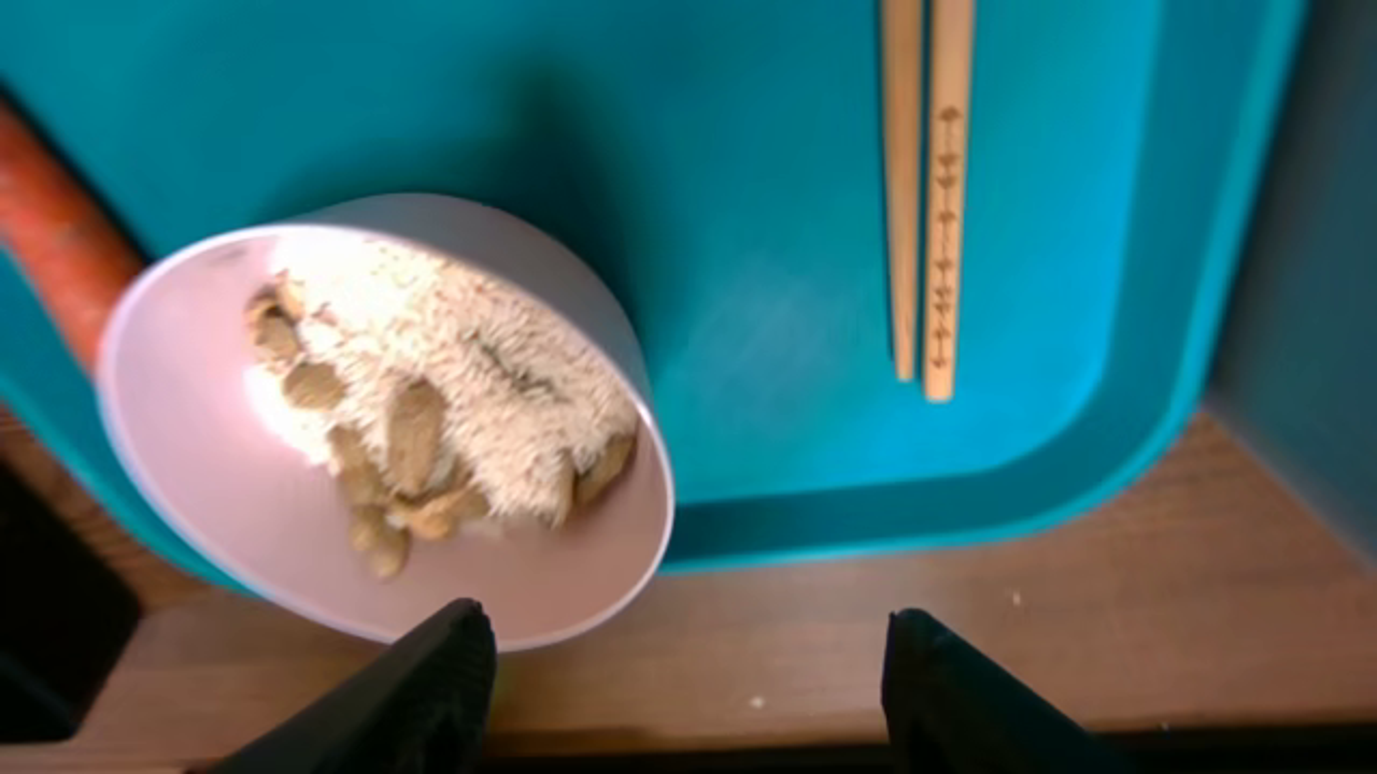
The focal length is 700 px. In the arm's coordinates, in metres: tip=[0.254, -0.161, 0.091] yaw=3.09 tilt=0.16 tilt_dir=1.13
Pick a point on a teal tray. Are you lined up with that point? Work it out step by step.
Teal tray: at (661, 125)
Going straight down, the gripper lands at: (711, 310)
Offset right in the image ≈ -0.011 m
Offset up in the image ≈ 0.044 m
Image right, in the arm's axes = (cos(yaw), sin(yaw)) = (cos(3.09), sin(3.09)) = (-0.999, 0.052)
Image up, in the arm's axes = (-sin(yaw), cos(yaw)) = (-0.052, -0.999)
Move = offset right × image right + offset up × image up = -0.011 × (-0.999, 0.052) + 0.044 × (-0.052, -0.999) = (0.009, -0.045) m
Target = tip + move = (0.254, -0.161) + (0.009, -0.045) = (0.263, -0.206) m
Length of the move = √(0.009² + (-0.045)²) = 0.046 m
Lined up (within 0.02 m)? 0.046 ≥ 0.02, so no
